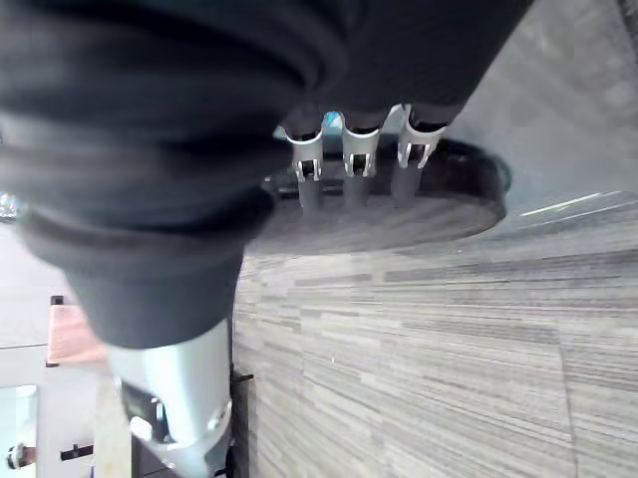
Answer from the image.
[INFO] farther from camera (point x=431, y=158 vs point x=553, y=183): point x=553, y=183
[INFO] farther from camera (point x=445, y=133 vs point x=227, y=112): point x=445, y=133
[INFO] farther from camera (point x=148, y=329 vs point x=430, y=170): point x=430, y=170
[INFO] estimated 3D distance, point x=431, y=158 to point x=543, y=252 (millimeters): 430
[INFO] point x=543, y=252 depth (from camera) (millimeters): 522
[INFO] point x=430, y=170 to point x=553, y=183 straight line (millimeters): 198
